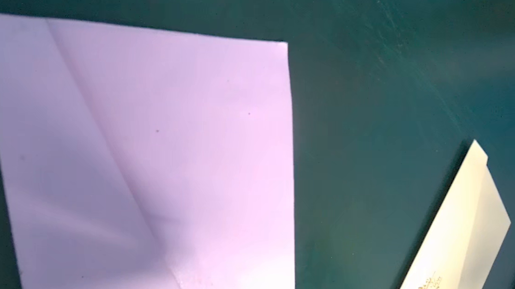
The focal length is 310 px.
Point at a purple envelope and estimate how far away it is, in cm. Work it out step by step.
Position in the image: (141, 138)
Edges: (9, 219), (294, 216)
Size in the image = √((294 - 9)² + (219 - 216)²) = 285 px
Physical size ≈ 11.2 cm
Depth = focal length · physical size / size in the image = 310 · 11.2 / 285 = 12.2 cm
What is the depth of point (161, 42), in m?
0.11
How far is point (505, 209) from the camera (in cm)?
27.0
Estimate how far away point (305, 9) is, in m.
0.14
